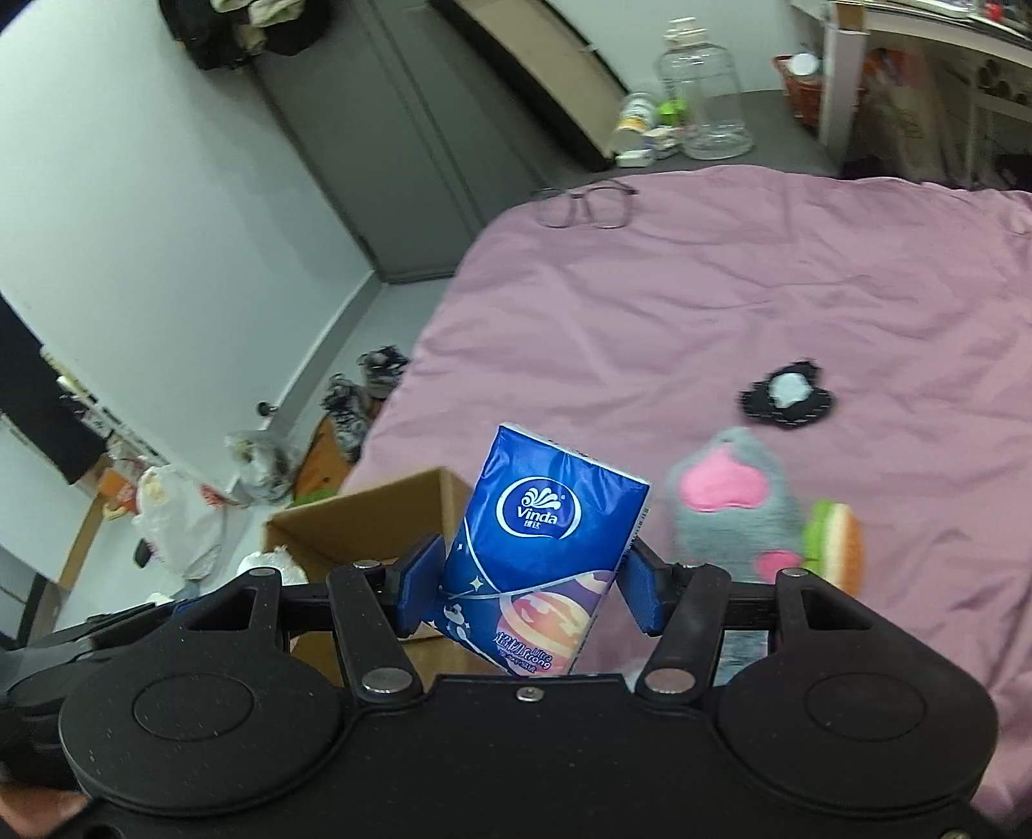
From the image, the width of the blue Vinda tissue pack @ (549,523) is estimated at 4.2 cm.
Weighing the brown cardboard box @ (378,523) against the blue Vinda tissue pack @ (549,523) for camera distance, the nearer is the blue Vinda tissue pack.
